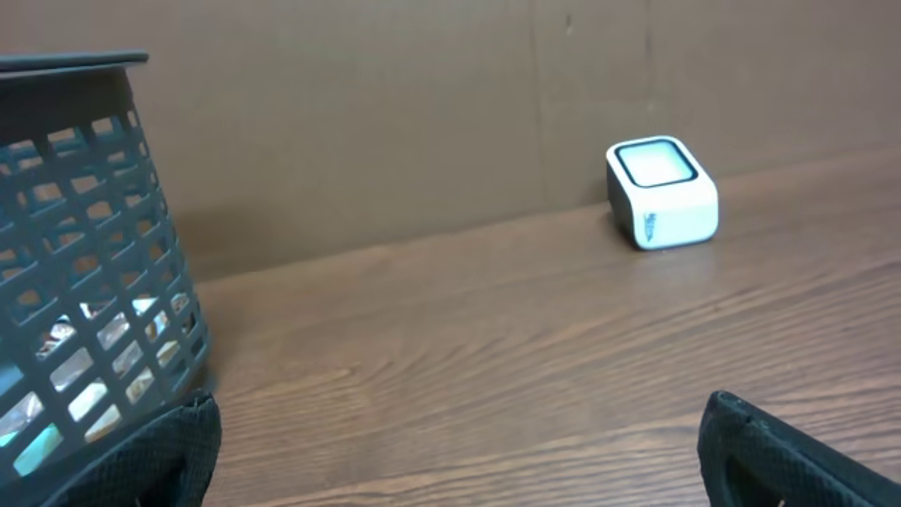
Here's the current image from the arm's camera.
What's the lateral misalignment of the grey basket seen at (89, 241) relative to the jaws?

8.8 in left

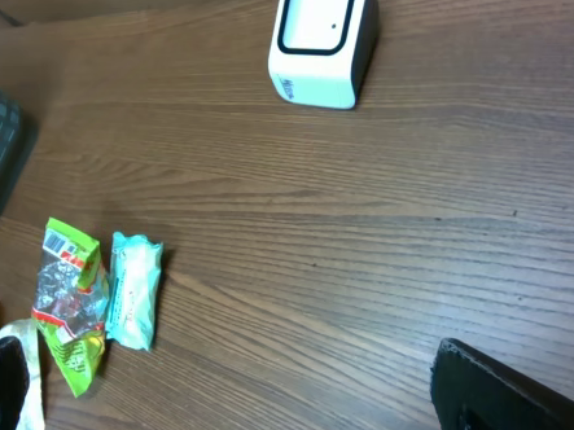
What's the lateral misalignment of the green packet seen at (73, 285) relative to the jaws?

6.8 in left

